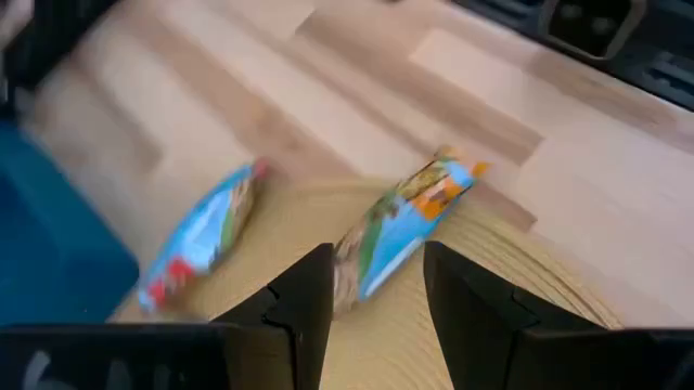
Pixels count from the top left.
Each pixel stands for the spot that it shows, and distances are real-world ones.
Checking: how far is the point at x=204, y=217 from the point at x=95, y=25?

Roughly 313 millimeters.

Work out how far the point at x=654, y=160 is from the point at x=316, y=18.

Roughly 259 millimeters.

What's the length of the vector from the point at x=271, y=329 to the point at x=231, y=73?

Roughly 293 millimeters.

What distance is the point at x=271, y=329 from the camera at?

Roughly 55 millimeters.

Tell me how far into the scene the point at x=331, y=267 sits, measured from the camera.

Roughly 97 millimeters.

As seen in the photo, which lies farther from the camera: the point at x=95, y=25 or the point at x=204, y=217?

The point at x=95, y=25.

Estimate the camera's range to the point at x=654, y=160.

Roughly 195 millimeters.

